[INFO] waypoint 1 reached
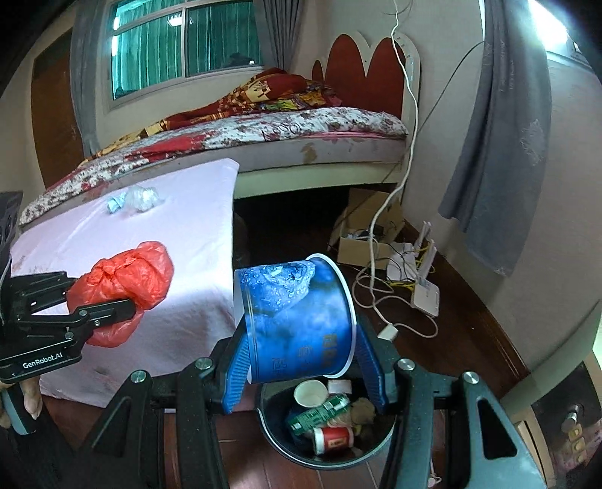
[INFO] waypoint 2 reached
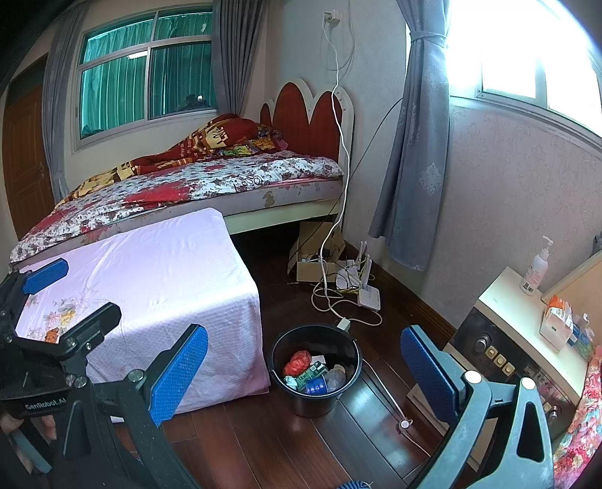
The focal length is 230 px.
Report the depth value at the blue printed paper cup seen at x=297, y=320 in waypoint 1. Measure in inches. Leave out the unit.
4.1

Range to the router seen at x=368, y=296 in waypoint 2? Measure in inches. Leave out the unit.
41.3

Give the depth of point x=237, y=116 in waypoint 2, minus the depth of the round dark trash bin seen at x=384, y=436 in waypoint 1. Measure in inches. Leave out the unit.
57.9

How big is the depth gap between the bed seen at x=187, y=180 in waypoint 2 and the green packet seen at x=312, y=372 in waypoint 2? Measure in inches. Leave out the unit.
13.2

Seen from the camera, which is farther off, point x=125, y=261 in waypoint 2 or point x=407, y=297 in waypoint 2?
point x=407, y=297 in waypoint 2

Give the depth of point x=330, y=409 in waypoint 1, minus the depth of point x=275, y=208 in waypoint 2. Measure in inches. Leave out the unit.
-27.7

